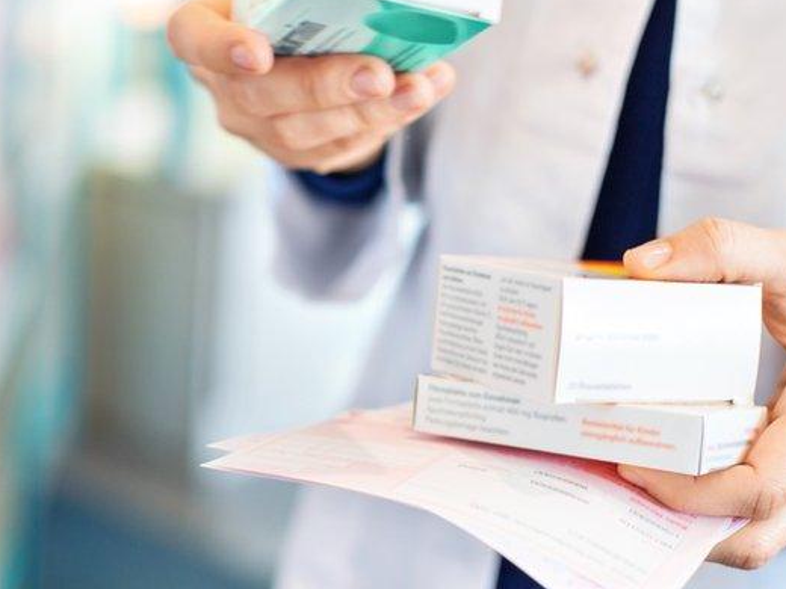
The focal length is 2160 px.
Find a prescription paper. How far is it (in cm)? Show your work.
Location: (504, 505)
Endpoints: (222, 446), (699, 564)
Span in pixels = √((699 - 222)² + (564 - 446)²) = 491 px
Actual span ≈ 16.2 cm
Depth = focal length · actual span / span in pixels = 2160 · 16.2 / 491 = 71.3 cm
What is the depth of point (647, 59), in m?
0.859
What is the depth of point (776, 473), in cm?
71.8
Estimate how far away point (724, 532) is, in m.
0.726
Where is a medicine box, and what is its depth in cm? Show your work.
Location: (590, 428)
Endpoints: (414, 410), (750, 443)
Span in pixels = √((750 - 414)² + (443 - 410)²) = 338 px
Actual span ≈ 11.3 cm
Depth = focal length · actual span / span in pixels = 2160 · 11.3 / 338 = 72.2 cm
